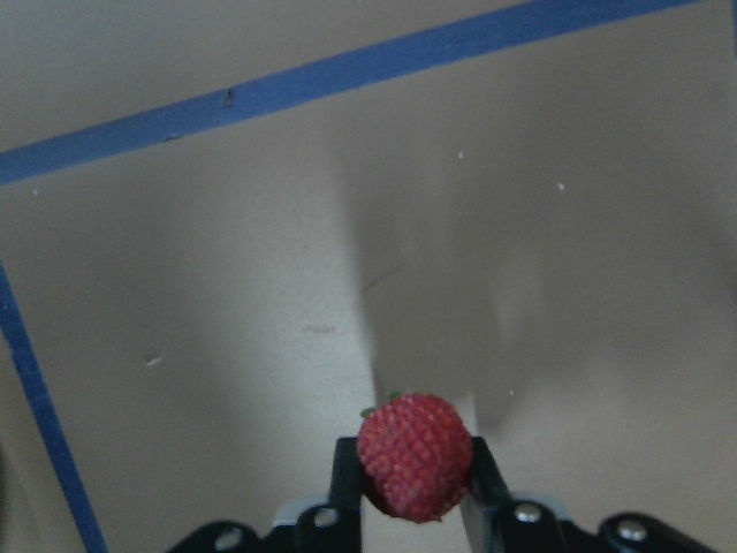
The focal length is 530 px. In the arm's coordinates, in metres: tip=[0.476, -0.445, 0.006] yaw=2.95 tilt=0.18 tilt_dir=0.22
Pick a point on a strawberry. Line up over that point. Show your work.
Strawberry: pixel (416, 452)
Going straight down, the gripper lands at: (410, 471)
Error right in the image ≈ 0.003 m
Error up in the image ≈ 0.019 m
Image right, in the arm's axes = (cos(yaw), sin(yaw)) = (cos(2.95), sin(2.95)) = (-0.982, 0.190)
Image up, in the arm's axes = (-sin(yaw), cos(yaw)) = (-0.190, -0.982)
Move = error right × image right + error up × image up = 0.003 × (-0.982, 0.190) + 0.019 × (-0.190, -0.982) = (-0.007, -0.018) m
Goal = tip + move = (0.476, -0.445) + (-0.007, -0.018) = (0.469, -0.463) m
Distance to move = √((-0.007)² + (-0.018)²) = 0.019 m
Lined up before the move (within 0.02 m)? 0.019 < 0.02, so yes
